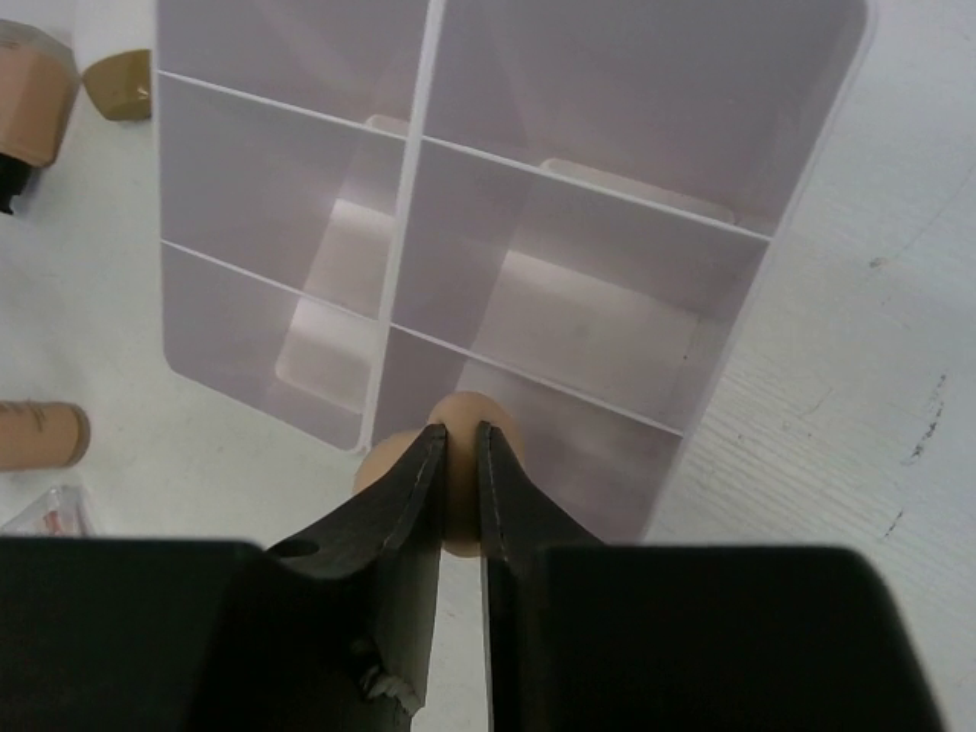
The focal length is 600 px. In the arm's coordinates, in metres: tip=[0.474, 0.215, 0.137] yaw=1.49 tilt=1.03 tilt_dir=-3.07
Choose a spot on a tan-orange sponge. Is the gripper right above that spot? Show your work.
Tan-orange sponge: pixel (465, 409)
Spot straight below the gripper: (463, 441)
Offset right in the image ≈ -0.002 m
Offset up in the image ≈ 0.008 m
Image right, in the arm's axes = (cos(yaw), sin(yaw)) = (cos(1.49), sin(1.49)) = (0.081, 0.997)
Image up, in the arm's axes = (-sin(yaw), cos(yaw)) = (-0.997, 0.081)
Move = offset right × image right + offset up × image up = -0.002 × (0.081, 0.997) + 0.008 × (-0.997, 0.081) = (-0.008, -0.001) m
Target = tip + move = (0.474, 0.215) + (-0.008, -0.001) = (0.466, 0.214) m
Distance to move = √((-0.008)² + (-0.001)²) = 0.008 m
Lined up (within 0.02 m)? 0.008 < 0.02, so yes
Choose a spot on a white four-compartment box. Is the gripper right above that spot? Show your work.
White four-compartment box: pixel (427, 145)
Spot straight below the gripper: (463, 441)
Offset right in the image ≈ -0.010 m
Offset up in the image ≈ 0.078 m
Image right, in the arm's axes = (cos(yaw), sin(yaw)) = (cos(1.49), sin(1.49)) = (0.081, 0.997)
Image up, in the arm's axes = (-sin(yaw), cos(yaw)) = (-0.997, 0.081)
Move = offset right × image right + offset up × image up = -0.010 × (0.081, 0.997) + 0.078 × (-0.997, 0.081) = (-0.079, -0.004) m
Target = tip + move = (0.474, 0.215) + (-0.079, -0.004) = (0.395, 0.211) m
Distance to move = √((-0.079)² + (-0.004)²) = 0.079 m
Lined up (within 0.02 m)? 0.079 ≥ 0.02, so no
